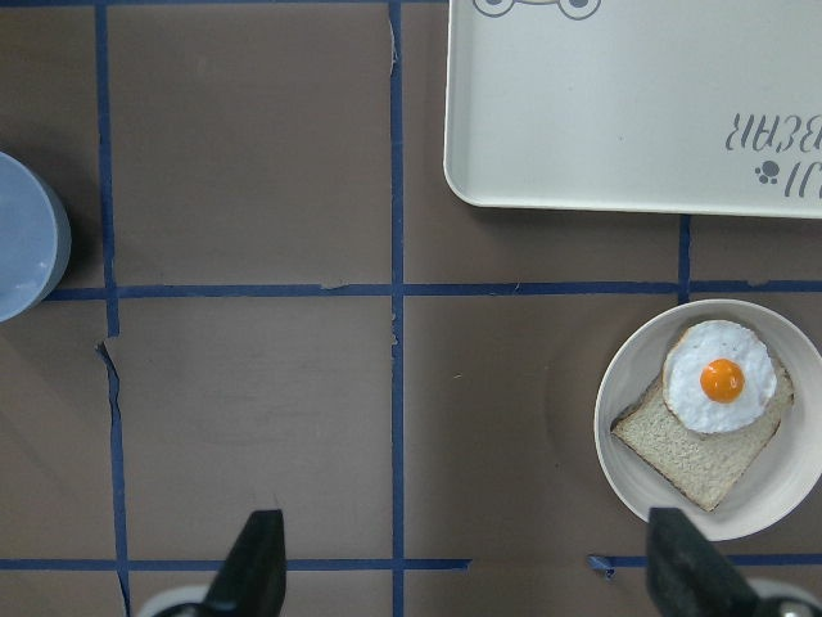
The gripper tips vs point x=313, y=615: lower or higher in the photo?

The gripper tips are higher in the photo.

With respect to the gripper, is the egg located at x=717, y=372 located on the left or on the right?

Pretty sure it's right.

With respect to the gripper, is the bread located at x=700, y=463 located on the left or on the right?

Pretty sure it's right.

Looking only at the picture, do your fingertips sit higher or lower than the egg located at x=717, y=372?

The fingertips are lower in the picture.

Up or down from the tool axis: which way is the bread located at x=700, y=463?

Shift down.

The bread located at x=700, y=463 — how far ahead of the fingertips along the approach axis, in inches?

About 12.8 inches.

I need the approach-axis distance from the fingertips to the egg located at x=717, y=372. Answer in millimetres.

316 millimetres ahead.

